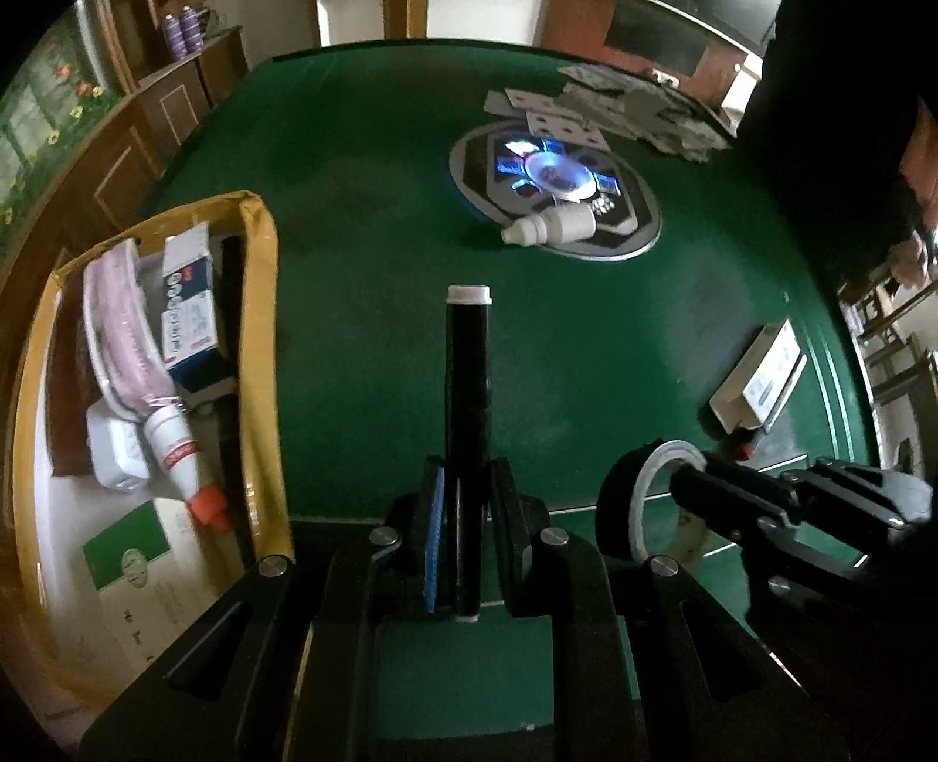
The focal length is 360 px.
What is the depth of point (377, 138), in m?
0.276
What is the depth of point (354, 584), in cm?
6.4
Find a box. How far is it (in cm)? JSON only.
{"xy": [744, 400], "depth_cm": 19.8}
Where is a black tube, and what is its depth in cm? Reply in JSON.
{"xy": [467, 302], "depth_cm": 10.5}
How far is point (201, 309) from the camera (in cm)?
15.6
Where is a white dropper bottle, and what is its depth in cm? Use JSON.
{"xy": [564, 223], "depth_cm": 22.1}
